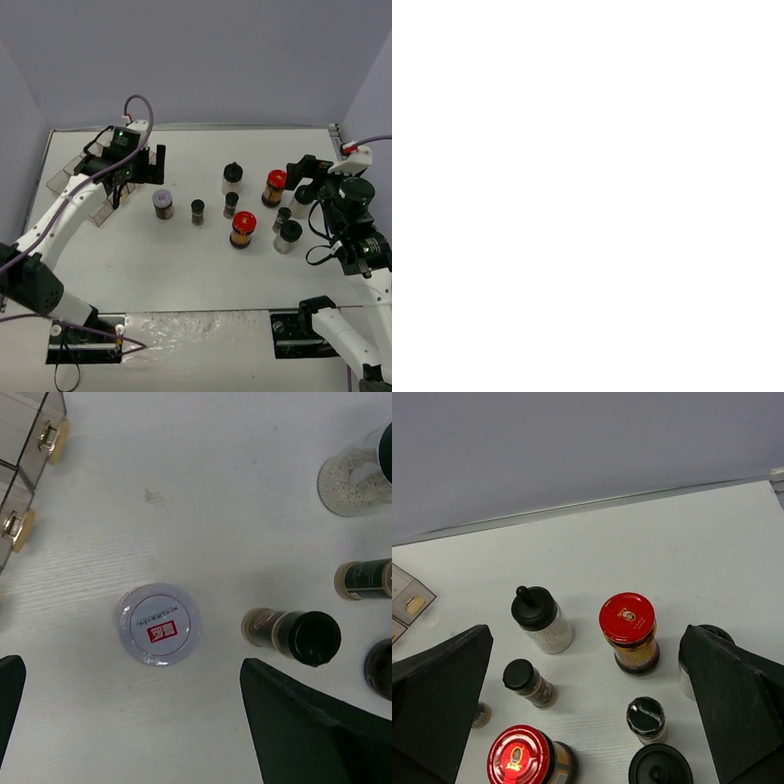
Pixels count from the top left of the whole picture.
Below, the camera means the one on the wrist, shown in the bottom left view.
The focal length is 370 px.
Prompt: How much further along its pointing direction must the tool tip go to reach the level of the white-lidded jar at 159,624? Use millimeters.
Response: 84 mm

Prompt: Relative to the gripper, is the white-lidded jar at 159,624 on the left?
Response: no

